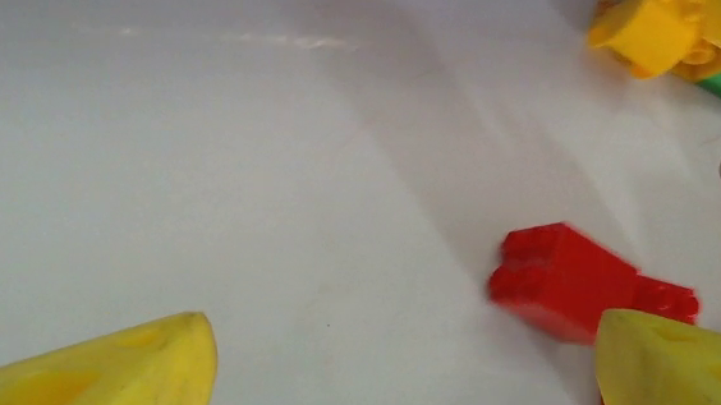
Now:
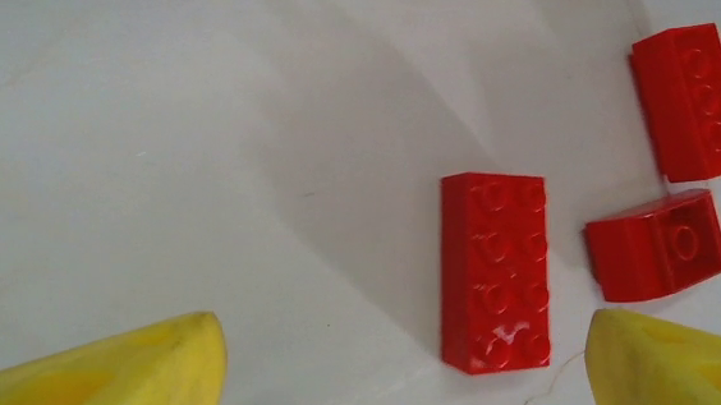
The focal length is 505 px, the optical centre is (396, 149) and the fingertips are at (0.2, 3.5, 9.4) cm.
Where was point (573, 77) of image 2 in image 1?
[707, 211]
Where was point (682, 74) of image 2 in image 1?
out of view
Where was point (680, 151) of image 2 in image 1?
out of view
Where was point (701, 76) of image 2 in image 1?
out of view
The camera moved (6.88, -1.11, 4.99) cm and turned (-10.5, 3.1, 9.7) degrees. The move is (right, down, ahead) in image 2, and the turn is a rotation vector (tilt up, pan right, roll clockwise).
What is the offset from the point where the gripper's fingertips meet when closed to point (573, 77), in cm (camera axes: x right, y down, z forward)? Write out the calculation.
In image 1: (707, 211)
Lens distortion: small
Without the rotation = (707, 211) rotated by (10.5, -3.1, -9.7) degrees = (670, 68)
Shift in x = 670 − 573 = 97 px
Pixels from centre = 670 − 396 = 274 px
Depth = (focal length × move right − pixels from centre × move ahead) ÷ shift = (505 × 6.88 − 274 × 4.99) ÷ 97 = (3474.4 − 1367.26) ÷ 97 = 2107.14 ÷ 97 = 21.7 cm
Right of the camera = (x − centre x) × depth ÷ focal length = (573 − 396) × 21.7 ÷ 505 = 7.6 cm
Down from the camera = (y − centre y) × depth ÷ focal length = (77 − 149) × 21.7 ÷ 505 = -3.1 cm
Offset = (right, down, depth) − fingertips = (7.6, -3.1, 21.7) − (0.2, 3.5, 9.4) = (7.4, -6.6, 12.3) cm
Between the fingers? no
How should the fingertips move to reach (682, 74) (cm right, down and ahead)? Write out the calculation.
In image 1: out of view, so can't triangulate
Estimated depth ≈ 20.6 cm
Right of the camera = (x − centre x) × depth ÷ focal length = (682 − 396) × 20.6 ÷ 505 = 11.7 cm
Down from the camera = (y − centre y) × depth ÷ focal length = (74 − 149) × 20.6 ÷ 505 = -3.1 cm
Offset = (right, down, depth) − fingertips = (11.7, -3.1, 20.6) − (0.2, 3.5, 9.4) = (11.5, -6.6, 11.2) cm
Between the fingers? no
